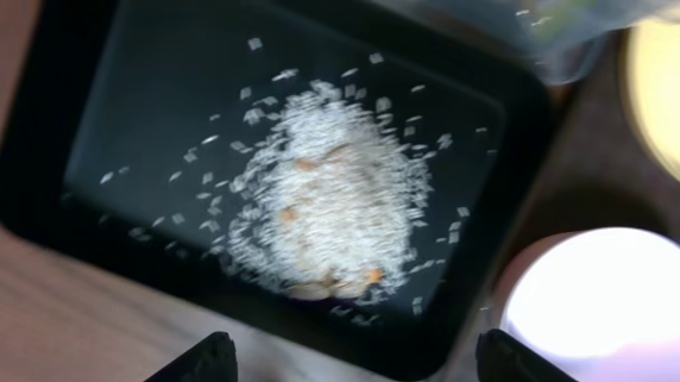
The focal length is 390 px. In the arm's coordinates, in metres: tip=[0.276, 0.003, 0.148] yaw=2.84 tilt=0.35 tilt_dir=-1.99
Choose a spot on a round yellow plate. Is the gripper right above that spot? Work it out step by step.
Round yellow plate: at (677, 70)
Where the gripper would land: (341, 243)
Gap right in the picture ≈ 0.209 m
Gap up in the picture ≈ 0.109 m
Picture right, in the arm's axes = (cos(yaw), sin(yaw)) = (cos(2.84), sin(2.84)) = (-0.955, 0.297)
Picture up, in the arm's axes = (-sin(yaw), cos(yaw)) = (-0.297, -0.955)
Move = gap right × picture right + gap up × picture up = 0.209 × (-0.955, 0.297) + 0.109 × (-0.297, -0.955) = (-0.232, -0.042) m
New position = tip + move = (0.276, 0.003) + (-0.232, -0.042) = (0.044, -0.039) m
Length of the move = √((-0.232)² + (-0.042)²) = 0.236 m
Lined up (within 0.02 m)? 0.236 ≥ 0.02, so no
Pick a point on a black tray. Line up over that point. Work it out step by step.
Black tray: at (143, 64)
Where the gripper would land: (341, 243)
Gap right in the picture ≈ -0.123 m
Gap up in the picture ≈ 0.109 m
Picture right, in the arm's axes = (cos(yaw), sin(yaw)) = (cos(2.84), sin(2.84)) = (-0.955, 0.297)
Picture up, in the arm's axes = (-sin(yaw), cos(yaw)) = (-0.297, -0.955)
Move = gap right × picture right + gap up × picture up = -0.123 × (-0.955, 0.297) + 0.109 × (-0.297, -0.955) = (0.085, -0.141) m
New position = tip + move = (0.276, 0.003) + (0.085, -0.141) = (0.361, -0.138) m
Length of the move = √(0.085² + (-0.141)²) = 0.165 m
Lined up before the move (within 0.02 m)? 0.165 ≥ 0.02, so no
